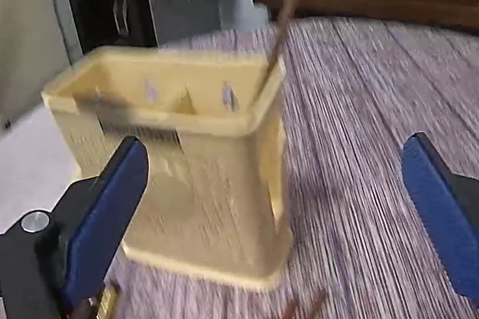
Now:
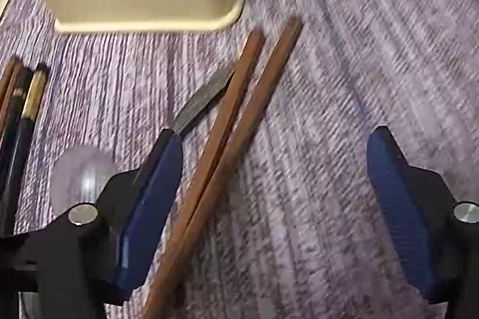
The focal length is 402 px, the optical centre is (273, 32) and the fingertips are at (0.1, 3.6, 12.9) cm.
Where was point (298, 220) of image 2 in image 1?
out of view
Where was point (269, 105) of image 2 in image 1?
out of view
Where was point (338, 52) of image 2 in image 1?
out of view
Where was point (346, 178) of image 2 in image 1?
out of view
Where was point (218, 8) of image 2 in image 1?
[265, 272]
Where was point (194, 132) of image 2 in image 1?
out of view
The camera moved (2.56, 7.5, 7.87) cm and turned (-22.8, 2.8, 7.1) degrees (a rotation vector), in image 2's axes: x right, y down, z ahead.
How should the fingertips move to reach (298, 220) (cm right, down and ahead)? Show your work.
In image 1: out of view, so can't triangulate
Depth by eye ≈ 13.5 cm
Right of the camera ≈ 0.9 cm
Down from the camera ≈ 6.8 cm
Offset = (right, down, depth) - fingertips = (0.9, 6.8, 13.5) - (0.1, 3.6, 12.9) = (0.8, 3.2, 0.6) cm
Would the fingertips close on that exact spot? no
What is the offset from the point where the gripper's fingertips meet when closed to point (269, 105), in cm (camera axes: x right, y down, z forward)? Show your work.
In image 1: out of view, so can't triangulate
Depth by eye ≈ 17.3 cm
Right of the camera = (x - centre x) × depth / focal length = (269 - 273) × 17.3 / 402 = -0.2 cm
Down from the camera = (y - centre y) × depth / focal length = (105 - 32) × 17.3 / 402 = 3.1 cm
Offset = (right, down, depth) - fingertips = (-0.2, 3.1, 17.3) - (0.1, 3.6, 12.9) = (-0.3, -0.5, 4.4) cm
Would the fingertips close on that exact spot? no
